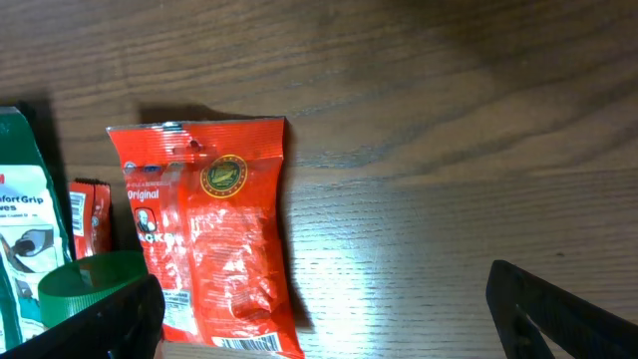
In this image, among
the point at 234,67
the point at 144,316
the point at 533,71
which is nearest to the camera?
the point at 144,316

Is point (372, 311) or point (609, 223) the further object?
point (372, 311)

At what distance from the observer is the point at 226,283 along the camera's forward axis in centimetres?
19.5

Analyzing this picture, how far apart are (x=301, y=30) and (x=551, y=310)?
174 mm

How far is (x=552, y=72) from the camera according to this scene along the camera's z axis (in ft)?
0.536

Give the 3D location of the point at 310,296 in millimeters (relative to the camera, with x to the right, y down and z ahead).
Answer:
(-4, 81, 222)

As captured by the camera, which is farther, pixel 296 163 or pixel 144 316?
pixel 296 163

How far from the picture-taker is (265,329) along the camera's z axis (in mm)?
201

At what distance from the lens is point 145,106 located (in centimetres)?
22.0

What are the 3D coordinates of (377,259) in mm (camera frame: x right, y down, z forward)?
(39, 52, 206)

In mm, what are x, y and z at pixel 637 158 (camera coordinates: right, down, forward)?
(163, -10, 163)

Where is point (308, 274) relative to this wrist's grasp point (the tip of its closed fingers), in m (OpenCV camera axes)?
(-0.005, 0.030, 0.124)

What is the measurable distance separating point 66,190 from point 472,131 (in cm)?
29.4

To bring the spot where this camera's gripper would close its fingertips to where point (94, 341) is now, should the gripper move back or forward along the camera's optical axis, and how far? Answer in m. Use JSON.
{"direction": "back", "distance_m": 0.026}

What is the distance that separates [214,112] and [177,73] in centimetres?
3.5

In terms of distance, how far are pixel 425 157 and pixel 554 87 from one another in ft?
0.237

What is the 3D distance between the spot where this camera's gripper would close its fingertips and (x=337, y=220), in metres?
0.113

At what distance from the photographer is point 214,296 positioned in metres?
0.198

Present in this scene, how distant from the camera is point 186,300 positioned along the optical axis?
0.672ft

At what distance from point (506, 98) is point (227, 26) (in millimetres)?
165

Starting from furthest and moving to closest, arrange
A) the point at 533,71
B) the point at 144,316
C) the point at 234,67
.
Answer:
1. the point at 234,67
2. the point at 533,71
3. the point at 144,316

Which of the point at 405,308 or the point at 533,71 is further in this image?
the point at 405,308

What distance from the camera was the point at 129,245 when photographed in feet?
0.818

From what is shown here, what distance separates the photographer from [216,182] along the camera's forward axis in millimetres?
189

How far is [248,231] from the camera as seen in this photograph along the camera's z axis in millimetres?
188

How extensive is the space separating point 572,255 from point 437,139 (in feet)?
0.327

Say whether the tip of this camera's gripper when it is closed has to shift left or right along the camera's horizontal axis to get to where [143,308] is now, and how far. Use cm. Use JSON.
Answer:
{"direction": "left", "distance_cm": 4.6}
